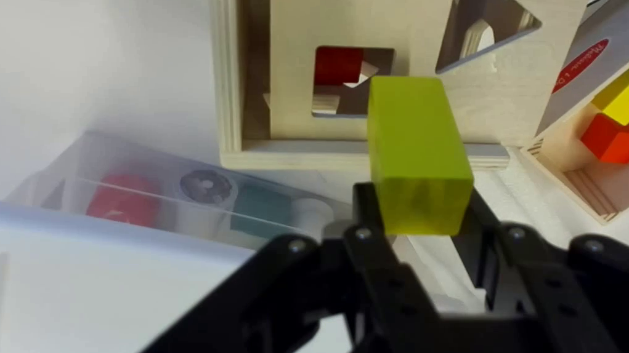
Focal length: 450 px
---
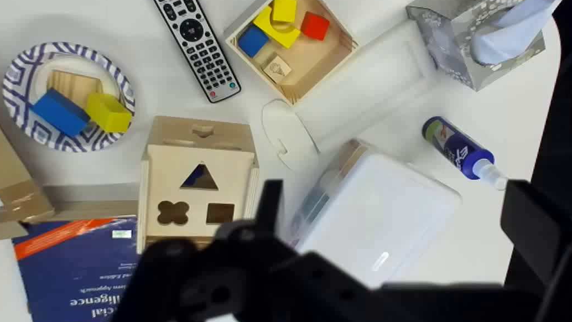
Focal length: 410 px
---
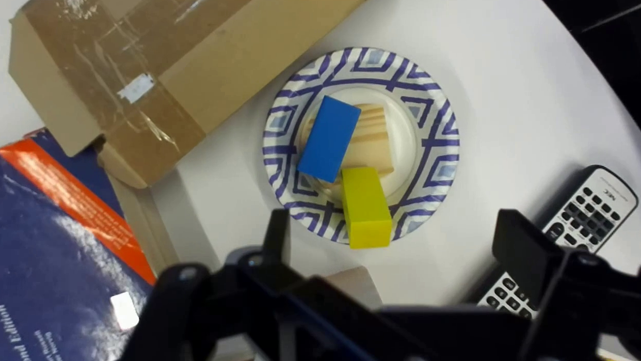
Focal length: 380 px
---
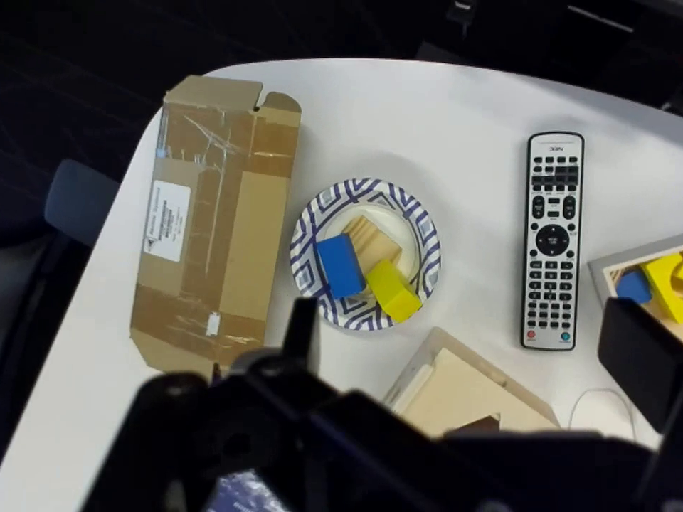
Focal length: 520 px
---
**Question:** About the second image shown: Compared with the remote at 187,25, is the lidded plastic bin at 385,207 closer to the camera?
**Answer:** no

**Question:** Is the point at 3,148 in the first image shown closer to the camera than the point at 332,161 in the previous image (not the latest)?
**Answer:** no

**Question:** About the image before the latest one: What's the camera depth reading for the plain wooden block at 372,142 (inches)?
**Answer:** roughly 12.2 in

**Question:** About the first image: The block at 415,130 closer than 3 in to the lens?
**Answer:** no

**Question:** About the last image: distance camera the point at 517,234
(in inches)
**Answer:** roughly 20.1 in

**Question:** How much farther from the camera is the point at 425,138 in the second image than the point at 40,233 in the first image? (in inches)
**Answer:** 17.6 in

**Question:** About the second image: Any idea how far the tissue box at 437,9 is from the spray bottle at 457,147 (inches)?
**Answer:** roughly 8.2 in

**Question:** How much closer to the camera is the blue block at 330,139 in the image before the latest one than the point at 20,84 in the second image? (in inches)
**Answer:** 10.2 in

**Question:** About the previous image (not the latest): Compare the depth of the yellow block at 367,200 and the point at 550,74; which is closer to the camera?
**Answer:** the yellow block at 367,200

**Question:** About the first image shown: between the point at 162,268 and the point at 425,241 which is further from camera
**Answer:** the point at 425,241

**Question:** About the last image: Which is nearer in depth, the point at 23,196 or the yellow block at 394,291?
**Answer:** the yellow block at 394,291

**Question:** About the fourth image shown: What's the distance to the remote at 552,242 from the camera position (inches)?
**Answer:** roughly 19.0 in

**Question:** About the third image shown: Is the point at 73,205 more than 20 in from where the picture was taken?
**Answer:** no

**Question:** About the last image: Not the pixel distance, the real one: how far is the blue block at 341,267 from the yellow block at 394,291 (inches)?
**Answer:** roughly 2.3 in

